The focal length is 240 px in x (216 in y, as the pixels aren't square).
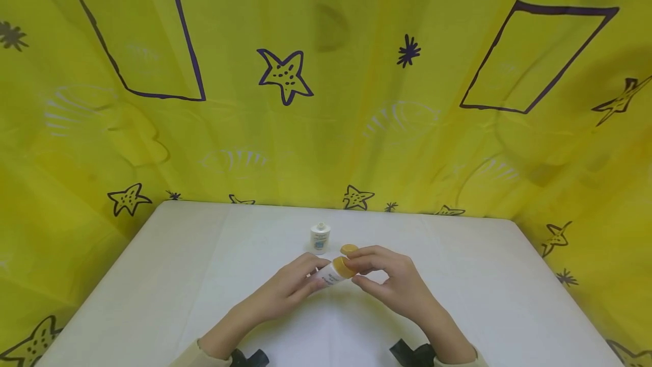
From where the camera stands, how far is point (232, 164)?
55.7 centimetres

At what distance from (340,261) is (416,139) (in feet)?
1.053

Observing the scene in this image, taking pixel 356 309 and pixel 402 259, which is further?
pixel 356 309

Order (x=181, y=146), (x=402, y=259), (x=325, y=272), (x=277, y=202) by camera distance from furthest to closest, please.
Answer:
(x=277, y=202), (x=181, y=146), (x=325, y=272), (x=402, y=259)

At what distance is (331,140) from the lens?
514 millimetres

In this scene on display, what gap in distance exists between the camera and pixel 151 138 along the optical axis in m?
0.516

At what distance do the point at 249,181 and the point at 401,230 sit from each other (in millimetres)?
423

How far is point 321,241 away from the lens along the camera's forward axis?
52.4cm

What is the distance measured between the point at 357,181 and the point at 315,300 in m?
0.316

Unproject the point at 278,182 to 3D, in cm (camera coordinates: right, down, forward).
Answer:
(-11.4, -0.4, 62.2)

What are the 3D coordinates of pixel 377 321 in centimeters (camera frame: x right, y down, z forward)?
(10.6, 29.4, 46.3)

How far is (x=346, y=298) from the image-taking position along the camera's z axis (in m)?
0.491

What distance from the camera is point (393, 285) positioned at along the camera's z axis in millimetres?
349

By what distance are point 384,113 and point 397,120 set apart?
0.032 meters

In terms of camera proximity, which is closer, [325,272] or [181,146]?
[325,272]

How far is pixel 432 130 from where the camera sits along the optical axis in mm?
491

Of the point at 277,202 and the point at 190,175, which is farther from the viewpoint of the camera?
the point at 277,202

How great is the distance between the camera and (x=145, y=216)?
655mm

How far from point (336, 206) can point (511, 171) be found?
1.413 feet

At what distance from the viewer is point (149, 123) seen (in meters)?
0.484

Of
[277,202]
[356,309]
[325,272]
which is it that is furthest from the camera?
[277,202]

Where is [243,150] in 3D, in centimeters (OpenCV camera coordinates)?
(-17.4, -8.4, 53.7)

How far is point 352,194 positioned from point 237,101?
37.5 centimetres
